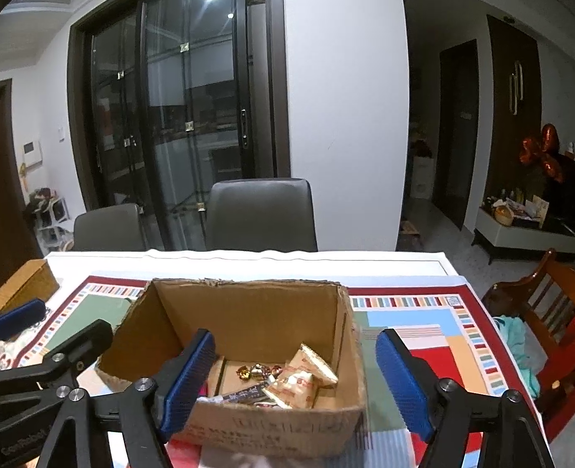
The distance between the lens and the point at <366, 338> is 36.9 cm.
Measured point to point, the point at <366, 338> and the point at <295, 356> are 13.8 cm apart.
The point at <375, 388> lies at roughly 28.5 cm from the camera.
